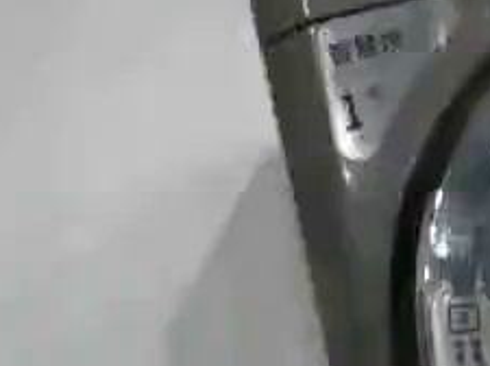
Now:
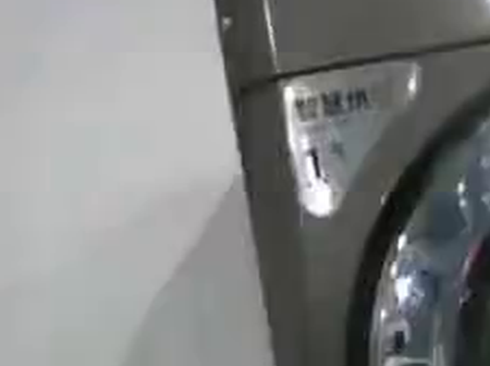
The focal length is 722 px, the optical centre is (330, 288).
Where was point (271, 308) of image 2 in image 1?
[310, 261]
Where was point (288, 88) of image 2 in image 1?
[321, 32]
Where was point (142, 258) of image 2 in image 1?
[178, 236]
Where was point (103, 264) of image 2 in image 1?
[139, 244]
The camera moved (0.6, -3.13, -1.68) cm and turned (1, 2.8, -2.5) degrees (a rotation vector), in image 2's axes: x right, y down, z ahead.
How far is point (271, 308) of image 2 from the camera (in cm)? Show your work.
Match in image 1: (310, 261)
Lens distortion: small
Without the rotation = (310, 261) rotated by (-1, -2.8, 2.5) degrees = (276, 272)
Disparity in y = 272 − 308 = -36 px
Pixels from centre = 272 − 288 = -16 px
Depth = (focal length × move down − pixels from centre × move ahead) / disparity = (722 × (-3.13) − (-16) × (-1.68)) / (-36) = (-2259.86 − 26.88) / (-36) = -2286.74 / (-36) = 63.5 cm
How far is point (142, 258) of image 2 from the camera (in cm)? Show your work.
Match in image 1: (178, 236)
Lens distortion: small
Without the rotation = (178, 236) rotated by (-1, -2.8, 2.5) degrees = (143, 241)
Disparity in y = 241 − 258 = -17 px
Pixels from centre = 241 − 288 = -47 px
Depth = (focal length × move down − pixels from centre × move ahead) / disparity = (722 × (-3.13) − (-47) × (-1.68)) / (-17) = (-2259.86 − 78.96) / (-17) = -2338.82 / (-17) = 137.6 cm
